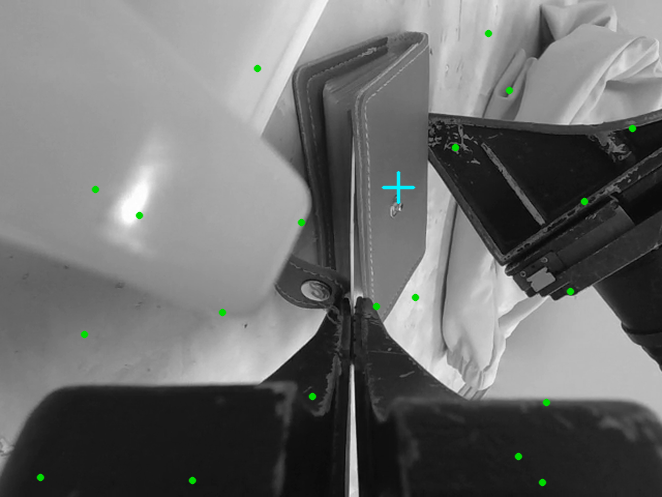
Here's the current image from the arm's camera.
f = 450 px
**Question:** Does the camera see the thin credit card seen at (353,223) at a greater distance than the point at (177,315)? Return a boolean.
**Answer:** True

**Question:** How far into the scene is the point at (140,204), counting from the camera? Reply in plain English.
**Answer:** The distance between the lens and the point at (140,204) is 10.9 cm.

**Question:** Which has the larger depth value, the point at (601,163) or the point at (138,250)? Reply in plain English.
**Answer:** Of the point at (601,163) and the point at (138,250), the more distant from the viewpoint is the point at (601,163).

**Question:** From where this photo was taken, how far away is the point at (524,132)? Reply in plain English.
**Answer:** The point at (524,132) sits 18.8 cm from the camera.

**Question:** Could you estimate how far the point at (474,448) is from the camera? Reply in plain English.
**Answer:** From the lens, the point at (474,448) is about 3.1 cm away.

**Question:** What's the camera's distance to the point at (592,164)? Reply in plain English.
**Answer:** From the viewpoint of this photo, the point at (592,164) is 17.7 cm away.

